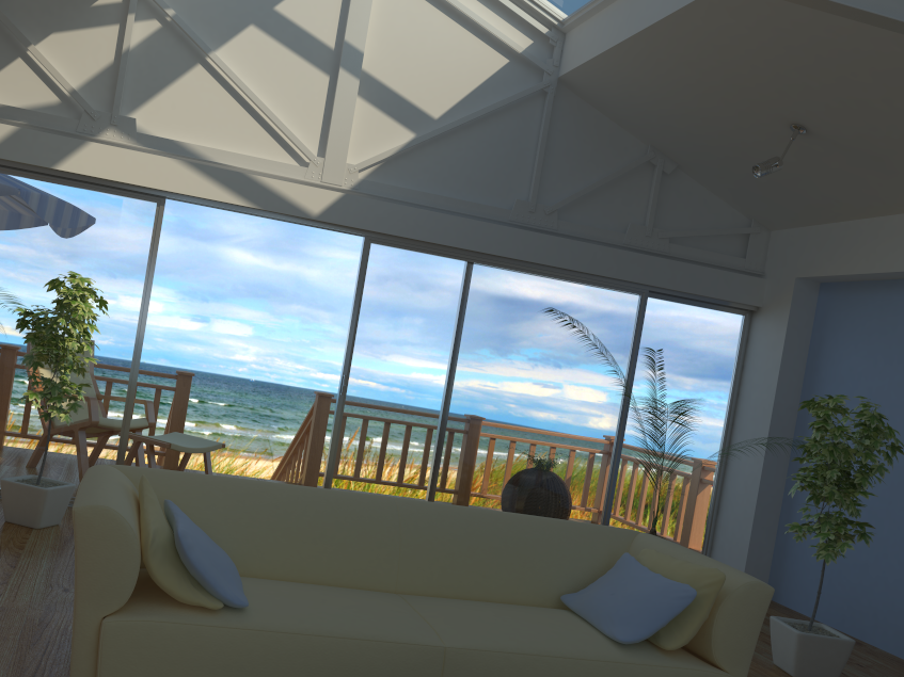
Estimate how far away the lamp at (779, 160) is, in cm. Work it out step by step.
Edges: (803, 126), (755, 177)
Actual size ≈ 40.0 cm
Size in pixels = sqrt((803 - 755)^2 + (177 - 126)^2) = 70 px
Focal length ≈ 950 px
Distance from the camera = focal length * actual size / size in pixels = 950 * 40.0 / 70 = 542.9 cm
